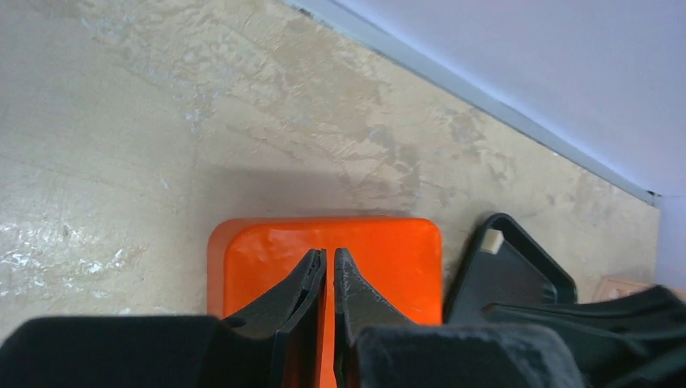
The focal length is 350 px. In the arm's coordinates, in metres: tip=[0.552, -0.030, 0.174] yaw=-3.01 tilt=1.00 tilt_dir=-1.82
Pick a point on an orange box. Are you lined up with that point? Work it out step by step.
Orange box: pixel (258, 246)
Spot straight below the gripper: (266, 243)
Offset right in the picture: about -0.005 m
Offset up in the picture: about -0.002 m
Picture right, in the arm's axes = (cos(yaw), sin(yaw)) = (cos(-3.01), sin(-3.01)) = (-0.991, -0.131)
Picture up, in the arm's axes = (-sin(yaw), cos(yaw)) = (0.131, -0.991)
Move = offset right * picture right + offset up * picture up = -0.005 * (-0.991, -0.131) + (-0.002) * (0.131, -0.991) = (0.005, 0.003) m
Goal = tip + move = (0.552, -0.030) + (0.005, 0.003) = (0.557, -0.027) m
Distance to move = sqrt(0.005^2 + 0.003^2) = 0.006 m
Lined up (within 0.02 m)? 0.006 < 0.02, so yes
